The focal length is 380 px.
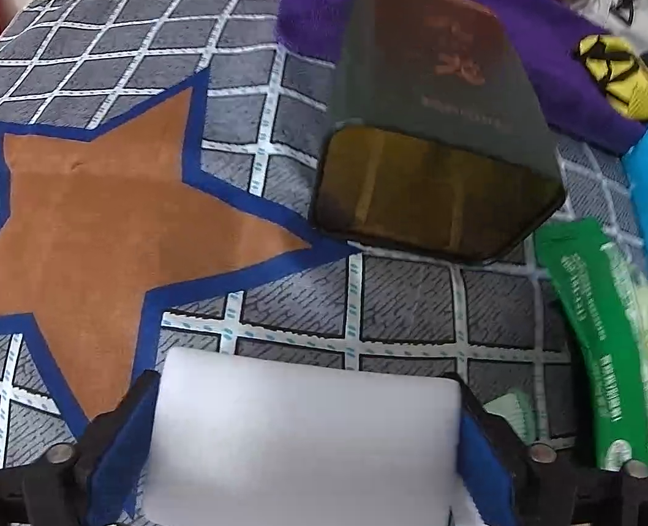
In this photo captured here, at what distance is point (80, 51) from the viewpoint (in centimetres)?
17.5

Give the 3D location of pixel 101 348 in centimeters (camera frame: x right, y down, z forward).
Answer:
(-7.7, 3.0, 11.2)

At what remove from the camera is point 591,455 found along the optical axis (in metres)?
0.122

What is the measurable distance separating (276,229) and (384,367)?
0.065 metres

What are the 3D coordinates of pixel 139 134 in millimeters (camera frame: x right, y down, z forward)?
(-84, -60, 151)

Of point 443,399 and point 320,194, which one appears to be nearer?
point 443,399

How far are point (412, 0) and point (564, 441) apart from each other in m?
0.200

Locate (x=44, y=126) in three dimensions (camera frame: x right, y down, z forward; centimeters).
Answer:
(-14.2, -7.3, 14.5)

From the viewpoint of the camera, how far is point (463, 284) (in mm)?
145

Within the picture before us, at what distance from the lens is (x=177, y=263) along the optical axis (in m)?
0.130

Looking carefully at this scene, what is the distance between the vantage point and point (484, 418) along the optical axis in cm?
8.6

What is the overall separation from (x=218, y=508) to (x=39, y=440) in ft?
0.249

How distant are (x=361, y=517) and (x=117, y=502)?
60 millimetres

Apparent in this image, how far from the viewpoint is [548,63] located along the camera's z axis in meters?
0.245

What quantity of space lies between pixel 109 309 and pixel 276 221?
71 millimetres

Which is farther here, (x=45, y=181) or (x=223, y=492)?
(x=45, y=181)

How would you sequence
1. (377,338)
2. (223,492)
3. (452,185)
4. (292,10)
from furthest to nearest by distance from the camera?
(292,10), (377,338), (452,185), (223,492)

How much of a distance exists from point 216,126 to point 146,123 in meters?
0.035

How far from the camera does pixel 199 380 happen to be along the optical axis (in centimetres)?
9.0

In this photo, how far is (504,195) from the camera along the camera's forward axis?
0.108 m

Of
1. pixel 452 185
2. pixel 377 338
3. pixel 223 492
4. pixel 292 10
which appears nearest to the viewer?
pixel 223 492

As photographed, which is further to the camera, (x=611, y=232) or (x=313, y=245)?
(x=611, y=232)

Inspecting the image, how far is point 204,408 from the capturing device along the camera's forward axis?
0.285ft
